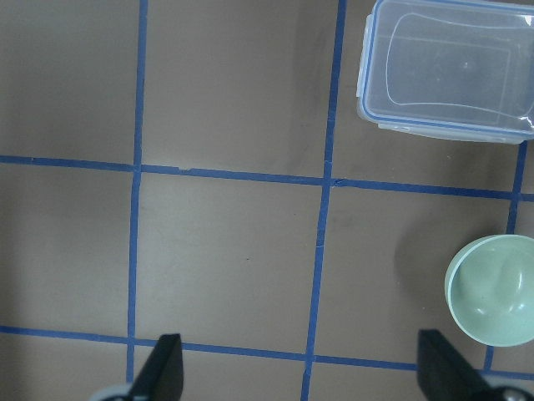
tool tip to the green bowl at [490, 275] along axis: 328 mm
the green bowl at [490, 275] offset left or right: right 269 mm
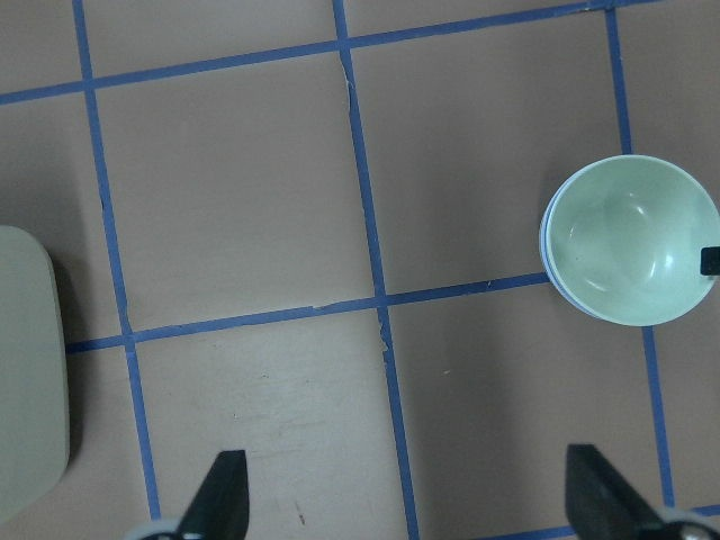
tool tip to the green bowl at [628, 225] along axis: 316 mm
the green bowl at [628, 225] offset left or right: right 222 mm
